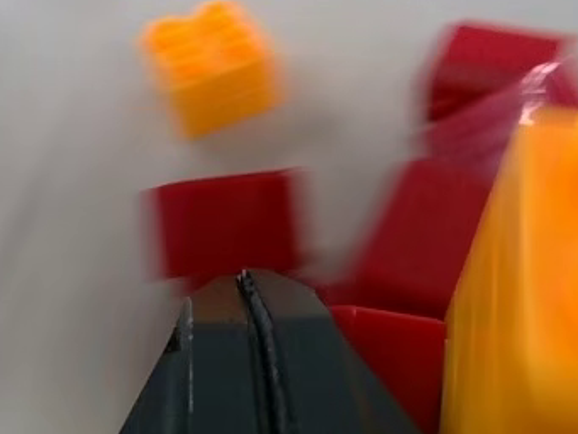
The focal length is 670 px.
**How far does the camera sit from the surface at (527, 99) (millimeters)?**
137

**How far does the camera sit from the surface at (221, 187) (millimeters)?**
125

**How far does the camera sit from the surface at (295, 209) (millimeters)?**
129

**How far does the camera sit from the surface at (268, 397) (millimeters)?**
65

**How far does the camera sit from the surface at (424, 390) (millimeters)?**
91

